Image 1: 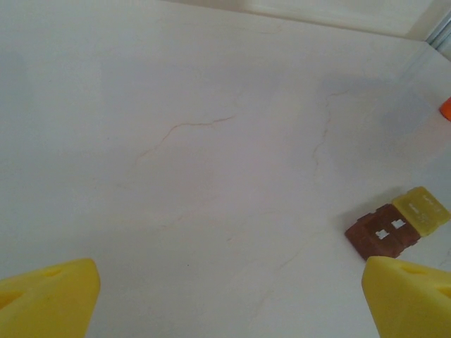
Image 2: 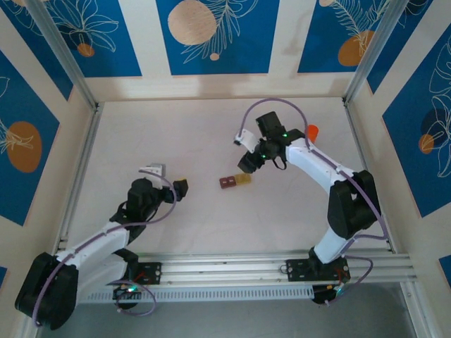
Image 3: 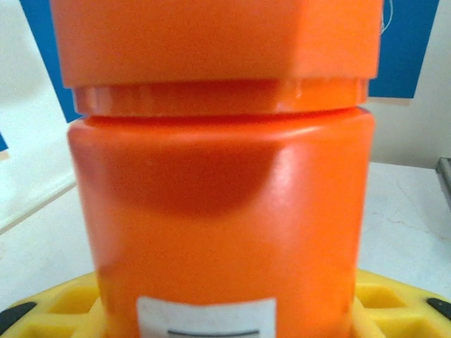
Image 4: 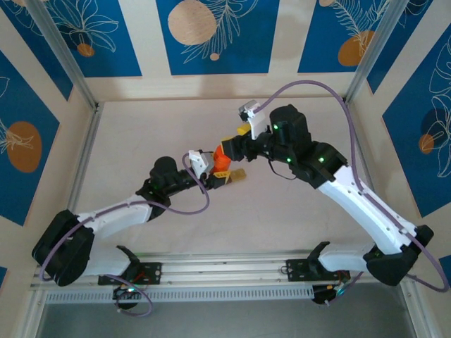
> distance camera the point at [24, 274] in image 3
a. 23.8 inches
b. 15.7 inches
b
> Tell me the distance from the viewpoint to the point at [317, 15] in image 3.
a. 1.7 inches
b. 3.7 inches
a
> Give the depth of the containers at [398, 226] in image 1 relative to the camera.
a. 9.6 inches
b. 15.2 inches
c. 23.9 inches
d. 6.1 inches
a
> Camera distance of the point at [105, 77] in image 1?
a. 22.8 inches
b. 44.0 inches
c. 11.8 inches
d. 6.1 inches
c
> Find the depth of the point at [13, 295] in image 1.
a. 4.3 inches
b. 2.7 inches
b
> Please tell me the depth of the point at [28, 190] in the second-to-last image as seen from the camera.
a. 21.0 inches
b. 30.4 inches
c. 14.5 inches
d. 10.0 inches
a
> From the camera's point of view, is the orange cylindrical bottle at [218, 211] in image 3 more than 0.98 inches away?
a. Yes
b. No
a
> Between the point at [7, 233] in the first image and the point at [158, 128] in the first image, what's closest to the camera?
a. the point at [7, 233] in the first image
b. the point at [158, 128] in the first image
a
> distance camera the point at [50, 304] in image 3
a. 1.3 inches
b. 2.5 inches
b
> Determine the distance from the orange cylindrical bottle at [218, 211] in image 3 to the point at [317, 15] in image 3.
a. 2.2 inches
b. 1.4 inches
b
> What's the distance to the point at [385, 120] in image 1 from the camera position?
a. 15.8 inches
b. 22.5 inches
a
